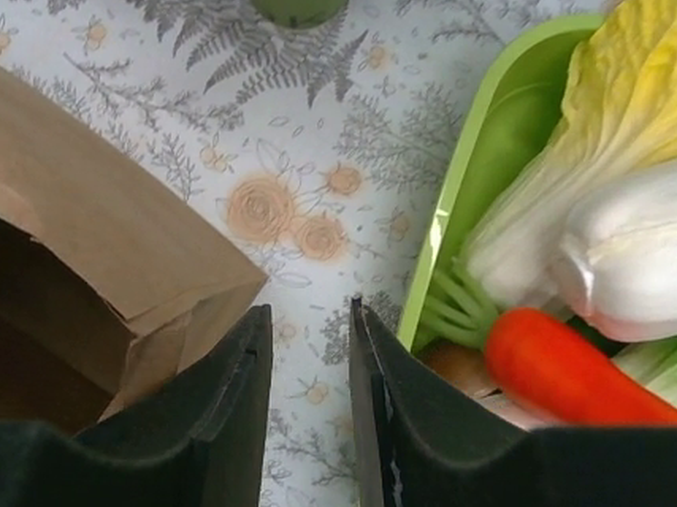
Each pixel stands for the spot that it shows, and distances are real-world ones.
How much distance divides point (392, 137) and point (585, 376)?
0.640 ft

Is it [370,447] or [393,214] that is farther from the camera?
[393,214]

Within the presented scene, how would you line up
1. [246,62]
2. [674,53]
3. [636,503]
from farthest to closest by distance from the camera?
[246,62] > [674,53] > [636,503]

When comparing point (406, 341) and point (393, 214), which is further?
point (393, 214)

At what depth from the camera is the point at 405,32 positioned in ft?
1.295

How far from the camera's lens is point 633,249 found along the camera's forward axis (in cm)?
25.3

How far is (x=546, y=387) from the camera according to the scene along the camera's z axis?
26.9 centimetres

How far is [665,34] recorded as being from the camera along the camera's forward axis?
292 millimetres

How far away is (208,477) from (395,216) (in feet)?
1.101

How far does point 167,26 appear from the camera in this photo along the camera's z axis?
0.388m

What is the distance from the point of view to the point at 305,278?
39.4cm

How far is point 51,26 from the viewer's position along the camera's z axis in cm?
38.4

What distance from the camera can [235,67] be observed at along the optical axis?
1.280 feet

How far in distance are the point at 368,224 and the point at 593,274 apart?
0.163 m

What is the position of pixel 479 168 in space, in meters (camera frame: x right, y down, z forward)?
(0.087, -0.053, 0.390)

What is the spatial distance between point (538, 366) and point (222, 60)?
261 millimetres

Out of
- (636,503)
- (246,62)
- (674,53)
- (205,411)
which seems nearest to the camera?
(636,503)

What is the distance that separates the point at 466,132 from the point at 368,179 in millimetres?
92

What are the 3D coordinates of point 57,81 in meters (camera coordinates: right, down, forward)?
(-0.178, -0.109, 0.385)

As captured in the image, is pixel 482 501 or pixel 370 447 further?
pixel 370 447

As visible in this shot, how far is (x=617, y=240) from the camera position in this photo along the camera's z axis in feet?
0.840

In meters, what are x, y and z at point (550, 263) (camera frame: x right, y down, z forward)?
(0.106, 0.005, 0.316)

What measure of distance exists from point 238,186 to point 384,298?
0.382 ft
